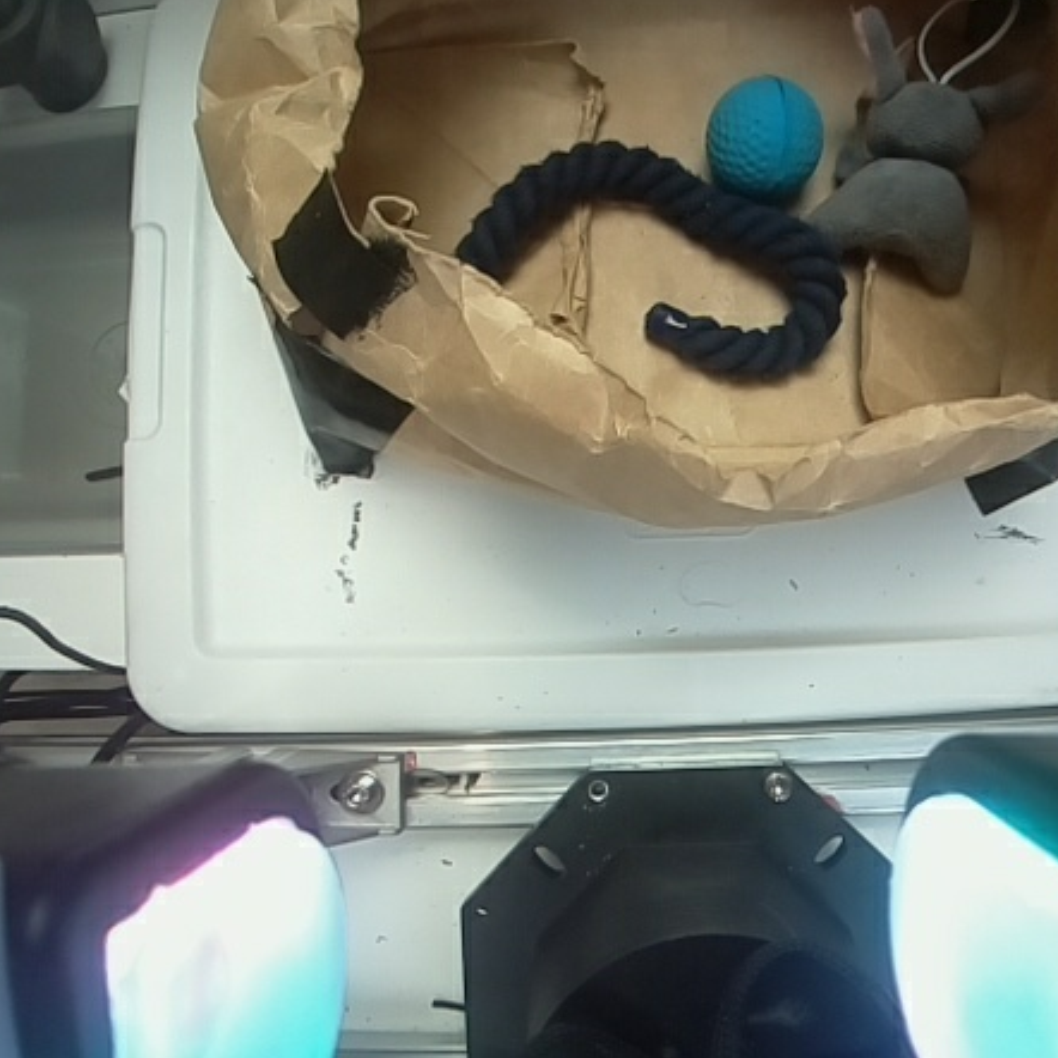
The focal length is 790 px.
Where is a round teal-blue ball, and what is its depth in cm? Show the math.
Position in the image: (764, 120)
Edge pixels: (746, 194), (784, 80)
Span in the image = sqrt((784 - 746)^2 + (194 - 80)^2) = 120 px
Physical span: about 3.9 cm
Distance = focal length * physical span / span in the image = 790 * 3.9 / 120 = 25.7 cm
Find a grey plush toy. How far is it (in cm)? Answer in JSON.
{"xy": [898, 199], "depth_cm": 25.5}
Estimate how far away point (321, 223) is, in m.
0.16
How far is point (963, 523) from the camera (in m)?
0.28
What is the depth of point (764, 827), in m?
0.25
